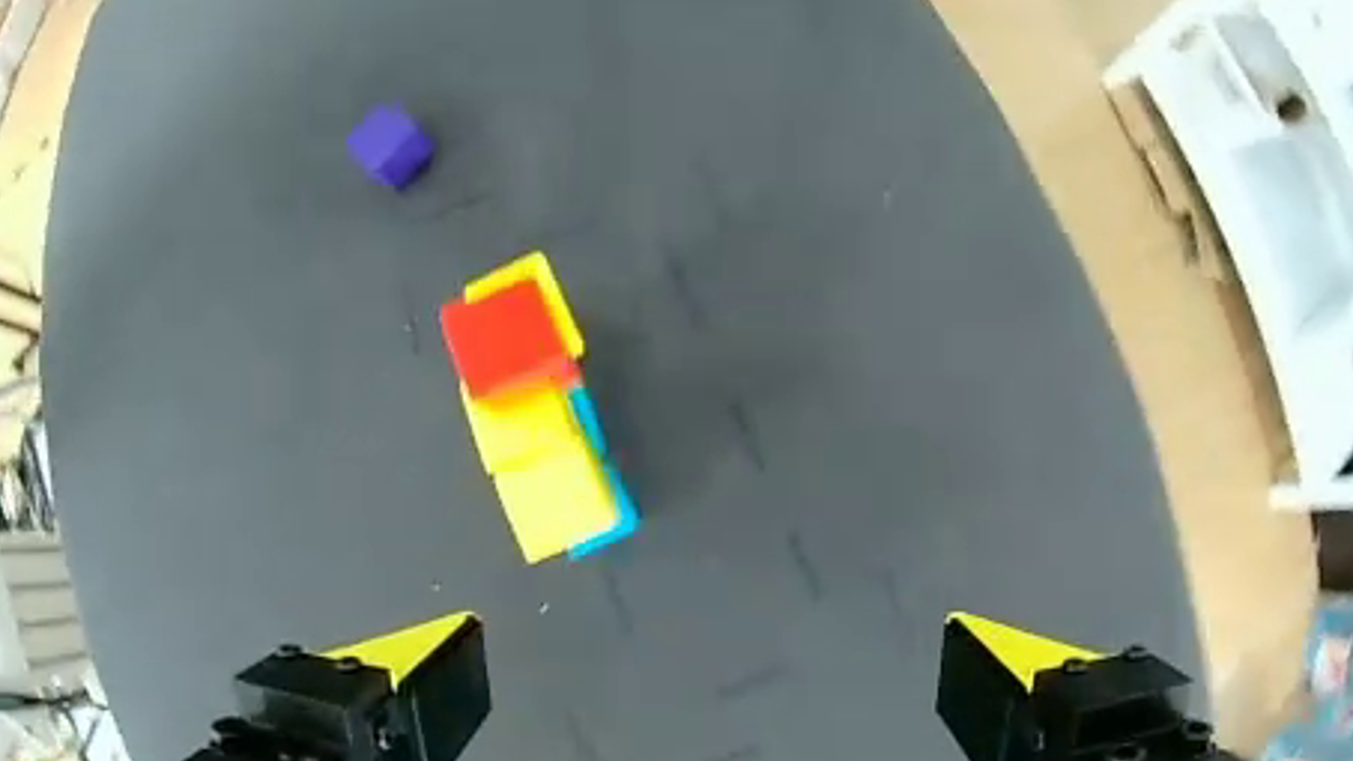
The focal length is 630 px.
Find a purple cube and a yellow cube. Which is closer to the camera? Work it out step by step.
Purple cube: pixel (389, 141), depth ≈ 26.1 cm
Yellow cube: pixel (560, 499), depth ≈ 18.9 cm
Comparison: 18.9 < 26.1
Answer: yellow cube
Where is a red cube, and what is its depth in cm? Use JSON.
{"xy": [500, 335], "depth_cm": 16.6}
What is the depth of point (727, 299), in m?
0.29
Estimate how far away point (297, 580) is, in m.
0.25
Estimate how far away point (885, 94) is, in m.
0.32
